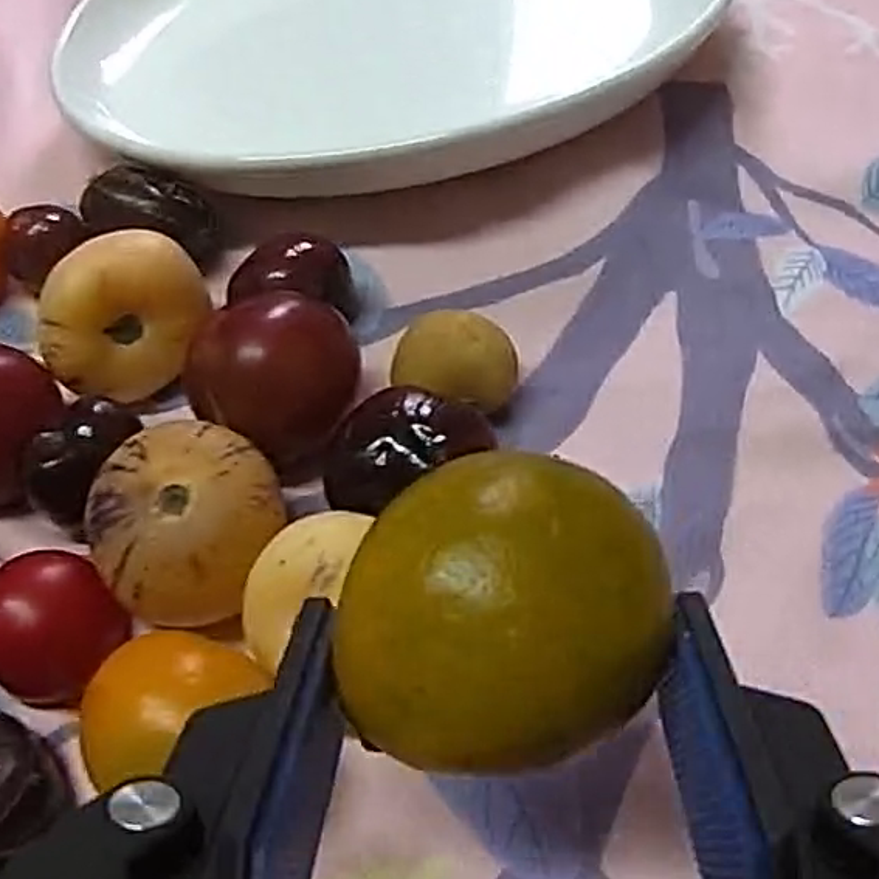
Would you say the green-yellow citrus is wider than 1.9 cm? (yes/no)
yes
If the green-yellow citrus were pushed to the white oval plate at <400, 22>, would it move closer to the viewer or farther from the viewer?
farther
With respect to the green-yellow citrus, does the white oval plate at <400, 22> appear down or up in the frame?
up
